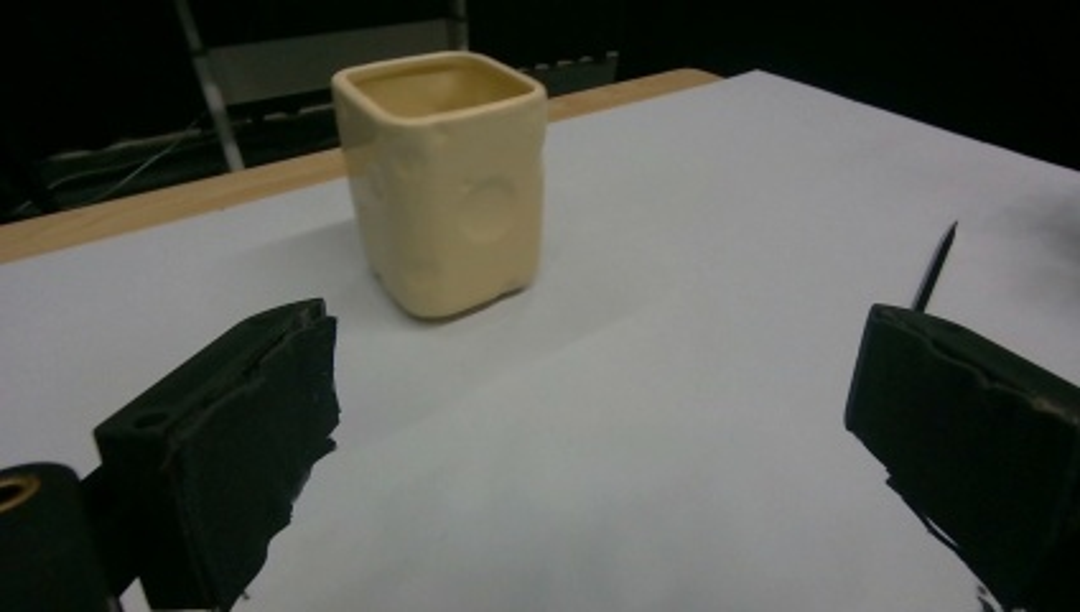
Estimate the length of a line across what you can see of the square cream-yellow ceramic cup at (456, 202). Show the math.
True span ≈ 13.2 cm
Edge pixels: (432, 55), (474, 304)
Span in the image = √((474 - 432)² + (304 - 55)²) = 253 px
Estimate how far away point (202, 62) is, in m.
1.40
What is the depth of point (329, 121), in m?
2.05
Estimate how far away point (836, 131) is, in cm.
51.9
